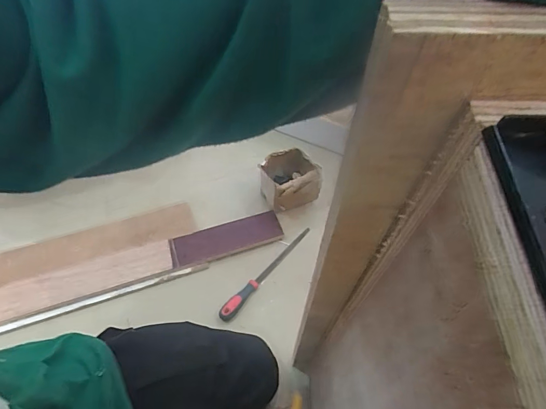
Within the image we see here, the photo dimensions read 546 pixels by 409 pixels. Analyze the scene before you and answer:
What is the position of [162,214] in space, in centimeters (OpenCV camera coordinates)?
(-28.2, 2.6, 92.6)

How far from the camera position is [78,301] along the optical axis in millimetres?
778

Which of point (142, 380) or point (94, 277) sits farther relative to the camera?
point (94, 277)

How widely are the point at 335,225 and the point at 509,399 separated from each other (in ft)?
0.415

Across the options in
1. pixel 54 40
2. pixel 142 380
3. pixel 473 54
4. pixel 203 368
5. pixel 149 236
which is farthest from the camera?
pixel 149 236

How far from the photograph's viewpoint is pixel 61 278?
80.3 centimetres

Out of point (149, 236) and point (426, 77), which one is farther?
point (149, 236)

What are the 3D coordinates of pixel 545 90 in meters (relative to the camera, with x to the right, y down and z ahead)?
(0.093, -0.039, 0.123)

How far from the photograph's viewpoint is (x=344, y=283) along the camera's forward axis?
0.297 m

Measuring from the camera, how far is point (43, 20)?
0.152 m

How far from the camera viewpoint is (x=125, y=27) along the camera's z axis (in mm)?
155

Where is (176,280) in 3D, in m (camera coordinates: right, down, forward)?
(-0.220, 0.173, 0.828)

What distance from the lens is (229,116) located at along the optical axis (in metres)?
0.180

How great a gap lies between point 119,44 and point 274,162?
79.1cm

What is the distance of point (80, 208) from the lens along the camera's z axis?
0.952 metres

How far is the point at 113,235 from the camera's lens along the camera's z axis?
89.0 cm

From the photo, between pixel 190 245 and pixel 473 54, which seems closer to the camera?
pixel 473 54

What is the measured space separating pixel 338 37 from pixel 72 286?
84.1cm

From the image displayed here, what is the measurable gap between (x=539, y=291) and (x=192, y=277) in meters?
0.791

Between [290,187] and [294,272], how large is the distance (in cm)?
19.9

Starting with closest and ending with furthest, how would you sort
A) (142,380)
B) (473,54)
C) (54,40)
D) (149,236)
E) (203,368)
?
1. (473,54)
2. (54,40)
3. (142,380)
4. (203,368)
5. (149,236)

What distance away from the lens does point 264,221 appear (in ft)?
3.013

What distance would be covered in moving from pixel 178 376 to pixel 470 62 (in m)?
0.511
